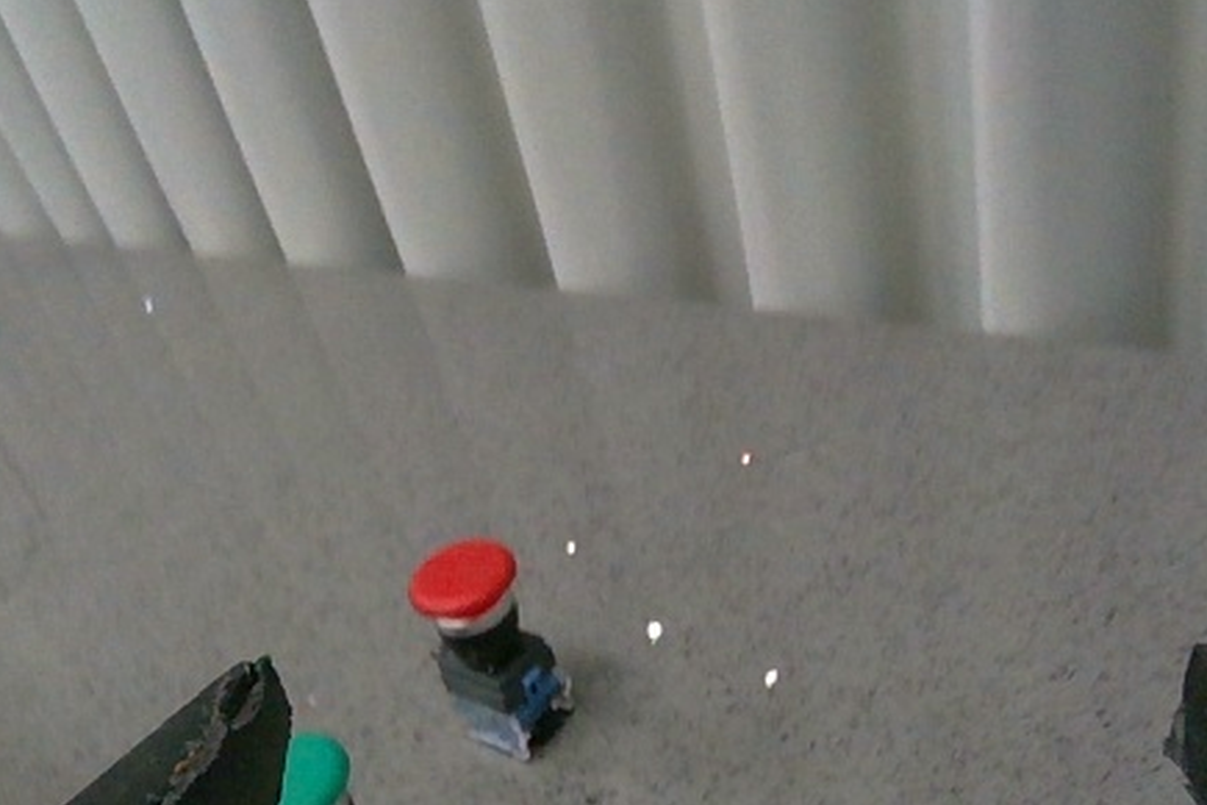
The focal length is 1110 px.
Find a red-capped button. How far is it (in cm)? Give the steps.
Pixel: (456, 587)
Endpoints: (427, 615), (498, 545)
Size in the image = √((498 - 427)² + (615 - 545)²) = 100 px
Actual size ≈ 3.5 cm
Distance from the camera = focal length · actual size / size in the image = 1110 · 3.5 / 100 = 38.9 cm
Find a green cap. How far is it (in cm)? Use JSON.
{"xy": [314, 781], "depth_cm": 30.8}
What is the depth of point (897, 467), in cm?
49.0
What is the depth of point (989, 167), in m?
0.54
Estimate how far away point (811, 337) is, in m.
0.60
